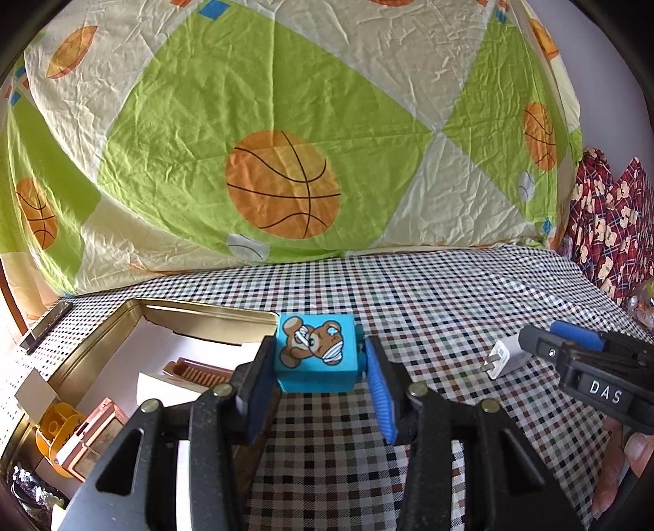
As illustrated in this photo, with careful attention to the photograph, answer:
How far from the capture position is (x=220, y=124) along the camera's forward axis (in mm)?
262

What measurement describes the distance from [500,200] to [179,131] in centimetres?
54.8

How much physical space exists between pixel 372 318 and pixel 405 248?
0.19m

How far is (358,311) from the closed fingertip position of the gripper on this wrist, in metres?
0.16

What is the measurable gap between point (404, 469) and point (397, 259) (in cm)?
32.4

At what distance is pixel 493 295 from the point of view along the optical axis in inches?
11.29

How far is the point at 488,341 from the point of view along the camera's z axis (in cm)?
21.3

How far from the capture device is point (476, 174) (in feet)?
1.12

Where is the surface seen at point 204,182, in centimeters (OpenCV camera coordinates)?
(-15.6, -13.2, 29.7)

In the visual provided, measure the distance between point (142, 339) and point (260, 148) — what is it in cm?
27.6

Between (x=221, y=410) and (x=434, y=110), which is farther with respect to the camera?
(x=434, y=110)

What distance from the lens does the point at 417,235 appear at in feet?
1.28

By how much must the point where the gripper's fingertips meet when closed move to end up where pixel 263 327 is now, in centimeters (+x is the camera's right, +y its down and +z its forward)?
(-4.9, 0.7, 7.9)

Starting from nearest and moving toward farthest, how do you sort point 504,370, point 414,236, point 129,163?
1. point 504,370
2. point 129,163
3. point 414,236

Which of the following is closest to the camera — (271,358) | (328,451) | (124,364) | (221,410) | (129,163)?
(221,410)

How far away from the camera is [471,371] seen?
186mm

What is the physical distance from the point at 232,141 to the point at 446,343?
347 mm

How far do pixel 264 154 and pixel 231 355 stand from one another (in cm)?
24.7

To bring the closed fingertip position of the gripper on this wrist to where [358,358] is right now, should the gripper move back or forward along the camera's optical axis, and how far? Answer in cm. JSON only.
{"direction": "back", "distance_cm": 2.1}

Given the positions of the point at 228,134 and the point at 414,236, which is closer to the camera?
the point at 228,134

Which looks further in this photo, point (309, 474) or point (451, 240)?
point (451, 240)

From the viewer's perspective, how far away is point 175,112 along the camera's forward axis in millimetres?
239

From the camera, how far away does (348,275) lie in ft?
1.17

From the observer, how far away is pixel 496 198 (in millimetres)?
366

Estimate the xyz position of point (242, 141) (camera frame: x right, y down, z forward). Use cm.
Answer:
(-10.1, -18.0, 28.0)

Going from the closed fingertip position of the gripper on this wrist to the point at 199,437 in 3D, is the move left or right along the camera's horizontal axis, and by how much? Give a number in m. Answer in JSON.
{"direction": "left", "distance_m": 0.033}

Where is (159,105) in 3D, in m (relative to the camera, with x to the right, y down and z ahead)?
(-0.220, -0.238, 0.226)
